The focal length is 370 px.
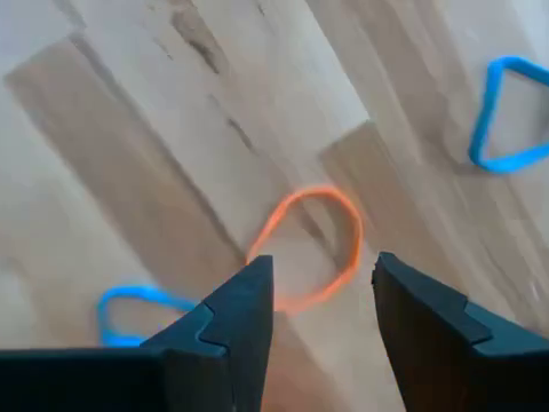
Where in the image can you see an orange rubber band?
(310, 247)

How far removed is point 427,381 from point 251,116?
0.134 m

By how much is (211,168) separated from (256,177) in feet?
0.072

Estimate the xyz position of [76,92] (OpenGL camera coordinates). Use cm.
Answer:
(-8.7, 5.0, -16.7)

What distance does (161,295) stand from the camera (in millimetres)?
184

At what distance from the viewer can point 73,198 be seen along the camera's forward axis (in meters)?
0.175

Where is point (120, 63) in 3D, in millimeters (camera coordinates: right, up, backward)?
(-68, 63, -167)

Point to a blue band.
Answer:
[524,111]

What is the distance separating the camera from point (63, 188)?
0.174 metres

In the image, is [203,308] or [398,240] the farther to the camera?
[398,240]

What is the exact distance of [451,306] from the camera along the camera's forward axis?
7.0cm

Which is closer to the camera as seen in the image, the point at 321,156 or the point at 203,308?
the point at 203,308

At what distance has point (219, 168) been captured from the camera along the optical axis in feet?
0.579

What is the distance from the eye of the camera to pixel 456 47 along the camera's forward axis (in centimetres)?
17.4

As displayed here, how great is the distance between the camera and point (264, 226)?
182 millimetres

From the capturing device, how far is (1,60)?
0.163 meters

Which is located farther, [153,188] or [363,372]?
[363,372]

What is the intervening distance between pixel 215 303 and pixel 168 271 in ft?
0.389

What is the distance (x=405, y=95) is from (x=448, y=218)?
0.066m
